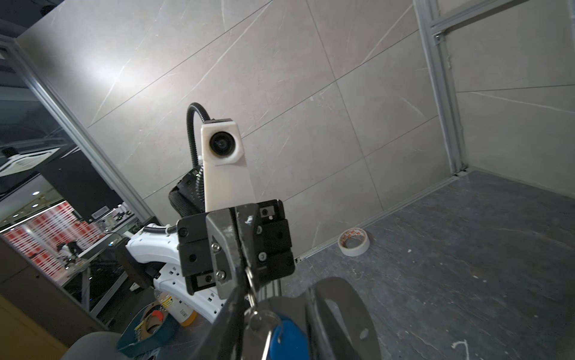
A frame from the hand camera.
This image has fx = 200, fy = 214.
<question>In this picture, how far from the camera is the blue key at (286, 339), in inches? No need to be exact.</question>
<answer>4 in</answer>
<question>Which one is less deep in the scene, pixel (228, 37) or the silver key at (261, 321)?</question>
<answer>the silver key at (261, 321)</answer>
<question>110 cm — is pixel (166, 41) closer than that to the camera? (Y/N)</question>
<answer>Y</answer>
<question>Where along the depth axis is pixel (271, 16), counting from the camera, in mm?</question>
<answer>559 mm</answer>
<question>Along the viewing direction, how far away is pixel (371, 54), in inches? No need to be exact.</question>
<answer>24 in</answer>
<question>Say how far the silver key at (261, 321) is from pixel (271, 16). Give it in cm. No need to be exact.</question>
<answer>67 cm</answer>
